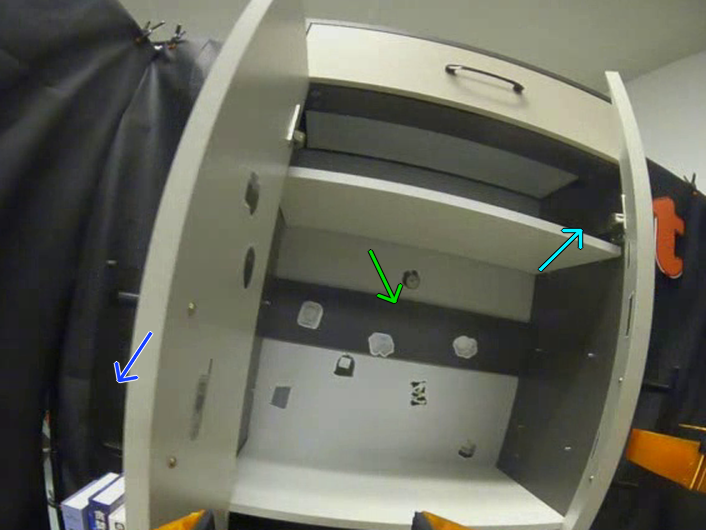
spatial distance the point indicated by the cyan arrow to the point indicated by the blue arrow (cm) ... 88.5
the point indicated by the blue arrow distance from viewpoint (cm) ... 63.8
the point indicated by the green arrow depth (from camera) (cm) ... 69.2
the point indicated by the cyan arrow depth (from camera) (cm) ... 59.2
